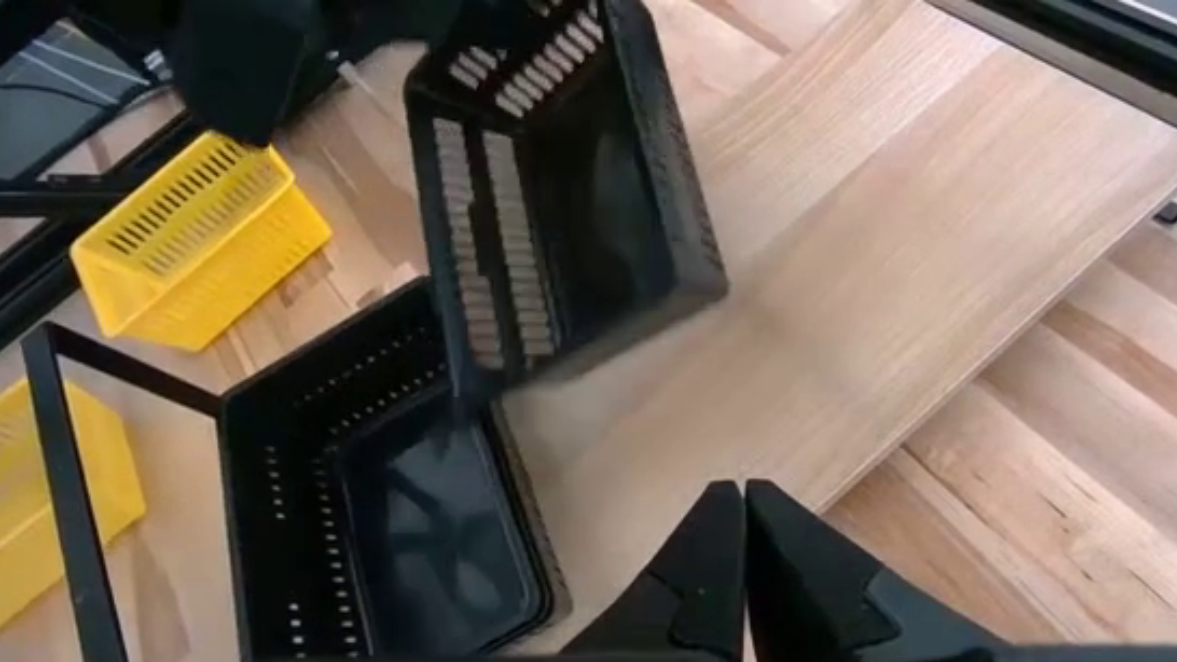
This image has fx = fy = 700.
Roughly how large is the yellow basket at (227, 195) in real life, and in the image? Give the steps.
Actual span ≈ 15.8 cm
Edges: (102, 325), (287, 170)
Span in the image = √((287 − 102)² + (325 − 170)²) = 241 px
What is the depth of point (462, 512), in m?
0.318
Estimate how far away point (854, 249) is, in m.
0.325
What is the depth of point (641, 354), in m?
0.337
